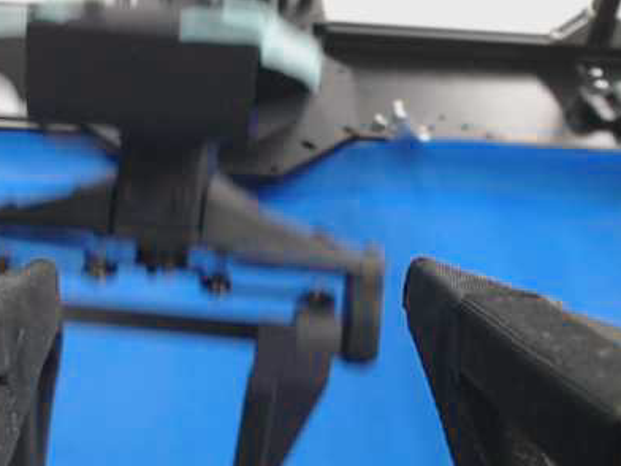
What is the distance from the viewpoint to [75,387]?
1.761 ft

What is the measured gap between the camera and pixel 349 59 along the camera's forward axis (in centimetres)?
84.2

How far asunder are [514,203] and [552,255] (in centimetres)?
5.4

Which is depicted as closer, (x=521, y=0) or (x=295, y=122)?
(x=295, y=122)

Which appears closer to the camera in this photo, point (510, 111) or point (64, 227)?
point (64, 227)

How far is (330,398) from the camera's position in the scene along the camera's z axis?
1.822 feet

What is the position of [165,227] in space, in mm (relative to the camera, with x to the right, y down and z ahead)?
(-43, -2, 296)

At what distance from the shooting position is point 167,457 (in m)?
0.51

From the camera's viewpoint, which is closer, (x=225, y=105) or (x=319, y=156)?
(x=225, y=105)

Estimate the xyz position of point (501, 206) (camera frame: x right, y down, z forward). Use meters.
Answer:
(0.129, -0.018, 0.702)

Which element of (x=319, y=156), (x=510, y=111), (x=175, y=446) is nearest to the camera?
(x=175, y=446)

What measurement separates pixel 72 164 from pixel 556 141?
14.27 inches

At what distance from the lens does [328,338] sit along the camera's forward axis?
0.965 feet

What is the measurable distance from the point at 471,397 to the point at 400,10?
81.8cm

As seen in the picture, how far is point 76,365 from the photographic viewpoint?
0.55 m

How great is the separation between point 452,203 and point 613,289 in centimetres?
11.9

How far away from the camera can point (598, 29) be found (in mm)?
863

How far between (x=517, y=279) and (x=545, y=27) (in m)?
0.38

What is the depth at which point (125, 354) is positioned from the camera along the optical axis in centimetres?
56.0

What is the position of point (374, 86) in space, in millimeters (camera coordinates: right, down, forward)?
(51, -117, 812)

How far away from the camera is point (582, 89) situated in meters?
0.83

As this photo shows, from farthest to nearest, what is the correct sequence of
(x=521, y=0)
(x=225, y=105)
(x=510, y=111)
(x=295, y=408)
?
1. (x=521, y=0)
2. (x=510, y=111)
3. (x=295, y=408)
4. (x=225, y=105)

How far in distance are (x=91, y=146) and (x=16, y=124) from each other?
0.184ft
